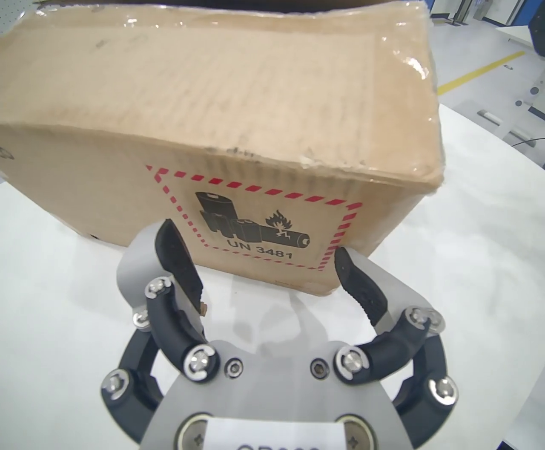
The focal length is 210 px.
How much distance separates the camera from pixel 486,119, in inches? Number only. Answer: 59.5
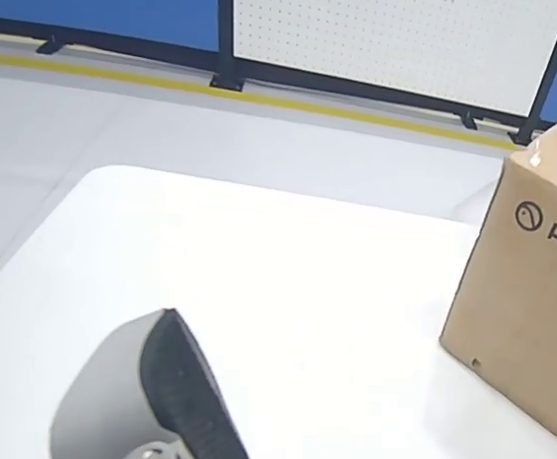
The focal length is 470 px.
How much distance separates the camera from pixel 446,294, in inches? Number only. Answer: 16.0
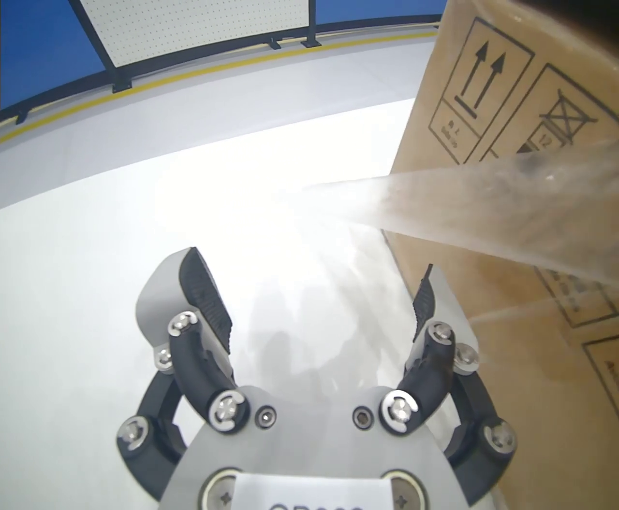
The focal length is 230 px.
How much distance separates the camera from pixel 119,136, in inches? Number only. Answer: 49.7
